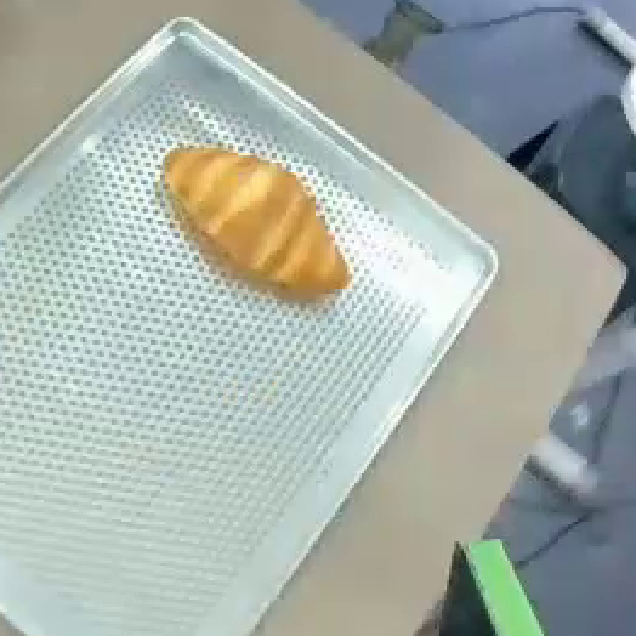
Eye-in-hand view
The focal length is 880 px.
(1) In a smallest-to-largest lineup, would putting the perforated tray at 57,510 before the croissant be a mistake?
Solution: Yes
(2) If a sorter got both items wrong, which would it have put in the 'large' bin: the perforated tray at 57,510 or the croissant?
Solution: The croissant
